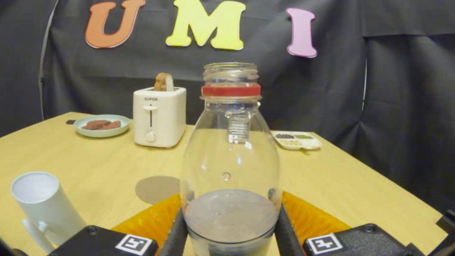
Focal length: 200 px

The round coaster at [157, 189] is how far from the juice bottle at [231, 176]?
about 10 in
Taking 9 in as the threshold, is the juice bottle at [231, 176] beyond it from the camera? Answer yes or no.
no
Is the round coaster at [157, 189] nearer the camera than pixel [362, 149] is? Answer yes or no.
yes
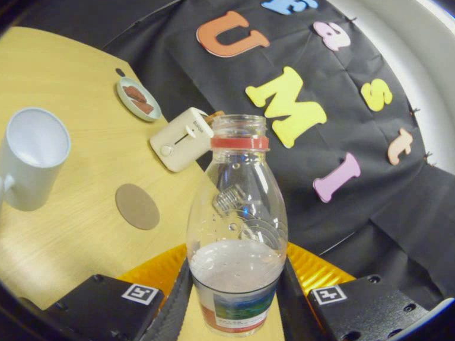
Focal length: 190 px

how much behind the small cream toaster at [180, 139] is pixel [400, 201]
about 15 in
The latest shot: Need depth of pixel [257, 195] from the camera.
about 4 in
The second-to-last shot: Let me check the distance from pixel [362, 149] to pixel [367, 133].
about 4 in
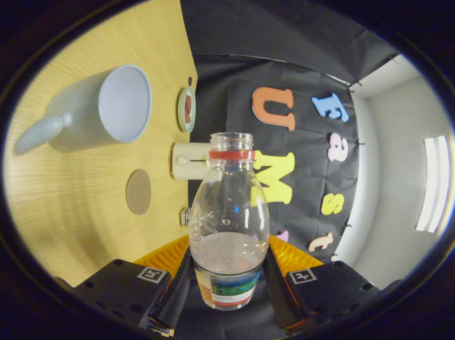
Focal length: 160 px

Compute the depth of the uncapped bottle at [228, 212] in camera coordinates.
about 4 in
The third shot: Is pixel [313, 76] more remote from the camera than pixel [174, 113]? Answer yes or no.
yes
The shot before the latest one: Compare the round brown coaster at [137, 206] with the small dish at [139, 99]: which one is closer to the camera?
the round brown coaster
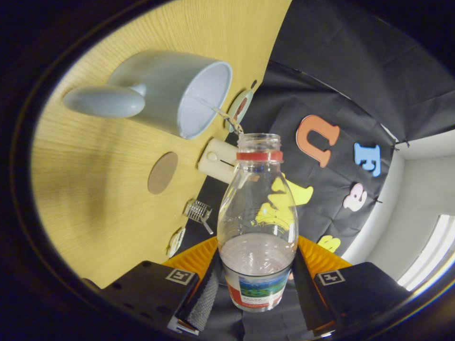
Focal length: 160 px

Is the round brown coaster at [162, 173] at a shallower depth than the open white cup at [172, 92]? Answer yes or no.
no
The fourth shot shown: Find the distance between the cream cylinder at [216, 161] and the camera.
about 19 in
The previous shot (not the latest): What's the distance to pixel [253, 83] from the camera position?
about 32 in
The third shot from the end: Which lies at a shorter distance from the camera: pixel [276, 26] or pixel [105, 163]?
pixel [105, 163]
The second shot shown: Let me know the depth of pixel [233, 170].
about 4 in
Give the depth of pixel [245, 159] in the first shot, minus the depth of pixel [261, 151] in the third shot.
-30 in
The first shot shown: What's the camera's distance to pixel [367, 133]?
about 35 in
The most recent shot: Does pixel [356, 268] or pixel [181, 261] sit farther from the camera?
pixel [181, 261]
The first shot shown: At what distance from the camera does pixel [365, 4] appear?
about 29 in
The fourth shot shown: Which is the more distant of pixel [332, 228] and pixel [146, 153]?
pixel [332, 228]
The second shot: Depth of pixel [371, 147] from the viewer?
about 34 in
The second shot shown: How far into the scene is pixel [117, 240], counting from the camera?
about 9 in
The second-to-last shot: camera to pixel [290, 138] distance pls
about 35 in
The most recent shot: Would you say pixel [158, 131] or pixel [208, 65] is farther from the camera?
pixel [158, 131]
